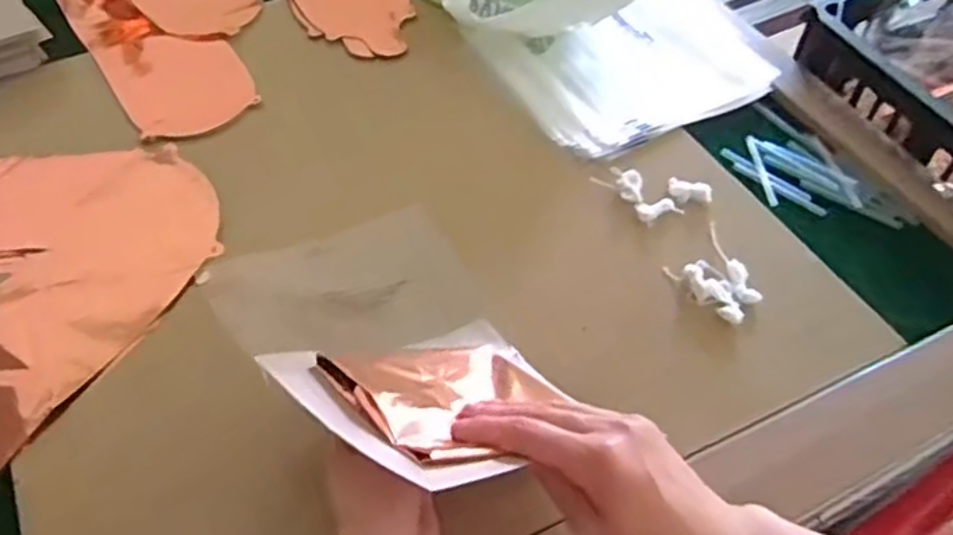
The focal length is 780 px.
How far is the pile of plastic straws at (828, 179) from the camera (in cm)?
64.9
